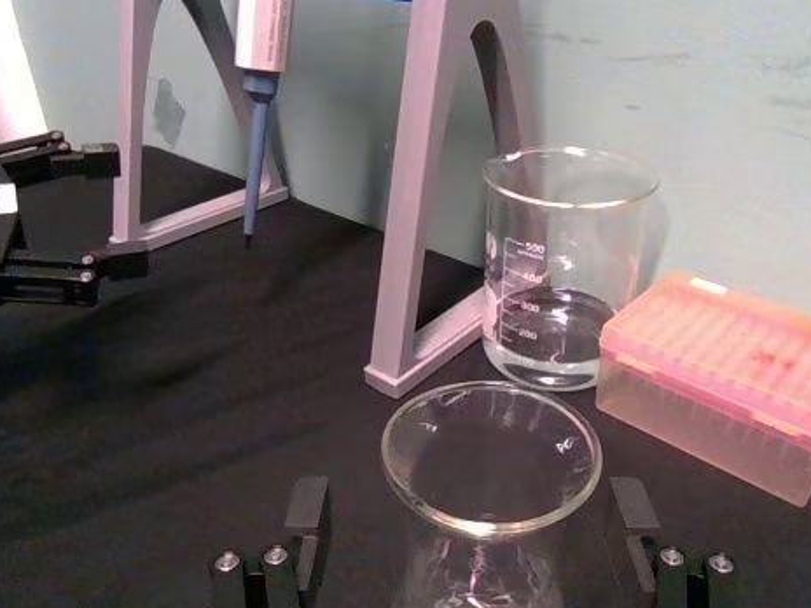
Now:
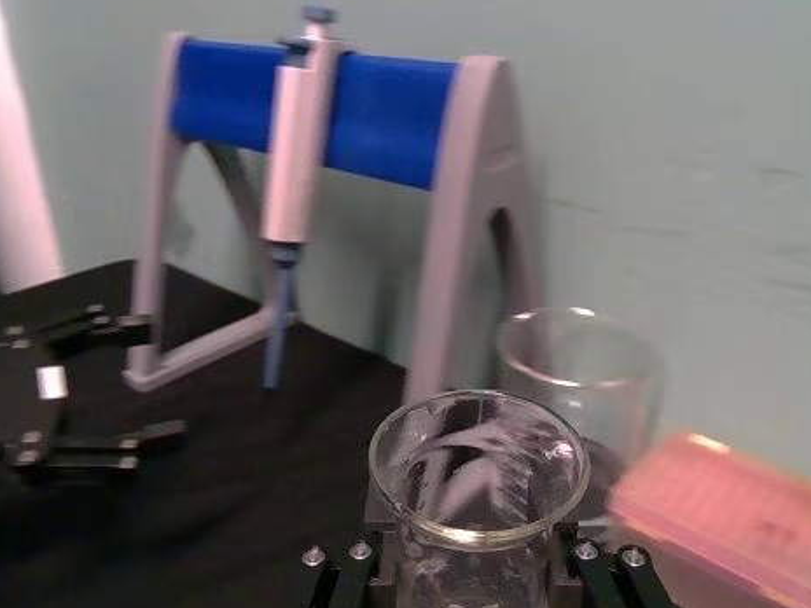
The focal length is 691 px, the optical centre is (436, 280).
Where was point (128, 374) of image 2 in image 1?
[111, 240]
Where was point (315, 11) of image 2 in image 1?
out of view
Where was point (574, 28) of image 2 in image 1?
out of view
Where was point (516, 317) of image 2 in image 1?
[506, 157]
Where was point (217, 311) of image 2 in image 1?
[203, 186]
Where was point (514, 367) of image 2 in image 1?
[500, 194]
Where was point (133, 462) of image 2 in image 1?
[91, 276]
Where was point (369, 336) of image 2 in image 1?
[361, 207]
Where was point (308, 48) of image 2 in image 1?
out of view
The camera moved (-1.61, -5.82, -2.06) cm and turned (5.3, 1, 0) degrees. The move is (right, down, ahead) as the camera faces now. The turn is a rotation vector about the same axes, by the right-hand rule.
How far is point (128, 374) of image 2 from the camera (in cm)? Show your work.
Match in image 1: (111, 240)
Lens distortion: small
Corrected for the turn = (111, 240) rotated by (-5.3, -1, 0) degrees = (97, 304)
Disparity in y = 304 − 374 = -70 px
Pixels from centre = 304 − 280 = 24 px
Depth = (focal length × move down − pixels from centre × move ahead) / disparity = (691 × (-5.82) − 24 × (-2.06)) / (-70) = (-4021.62 − (-49.44)) / (-70) = -3972.18 / (-70) = 56.7 cm
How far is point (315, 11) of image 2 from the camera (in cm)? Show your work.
Match in image 1: out of view, so can't triangulate
Estimated depth ≈ 38.4 cm
